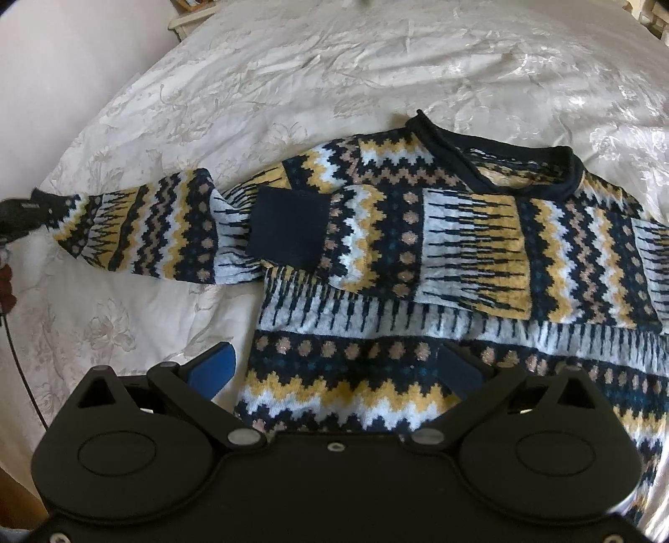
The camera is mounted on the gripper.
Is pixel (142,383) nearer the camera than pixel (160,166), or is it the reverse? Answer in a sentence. Pretty sure it's pixel (142,383).
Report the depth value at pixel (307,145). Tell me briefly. 30.3 cm.
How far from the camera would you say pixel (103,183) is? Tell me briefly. Somewhere near 33.6 cm.
